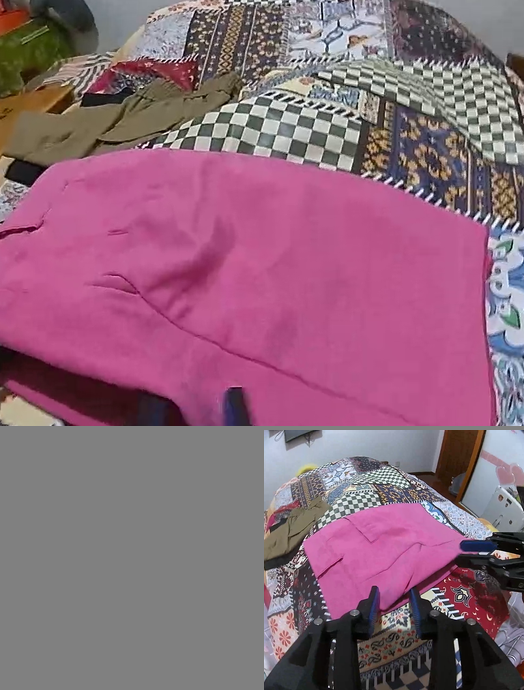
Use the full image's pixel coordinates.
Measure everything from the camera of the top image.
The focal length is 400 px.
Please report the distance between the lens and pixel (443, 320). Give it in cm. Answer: 21.3 cm.
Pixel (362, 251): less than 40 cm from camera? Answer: Yes.
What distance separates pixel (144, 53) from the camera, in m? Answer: 0.740 m.
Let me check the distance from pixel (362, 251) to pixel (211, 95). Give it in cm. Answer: 35.2 cm.
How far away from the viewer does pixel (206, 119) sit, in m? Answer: 0.388 m.
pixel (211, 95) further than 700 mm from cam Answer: No.
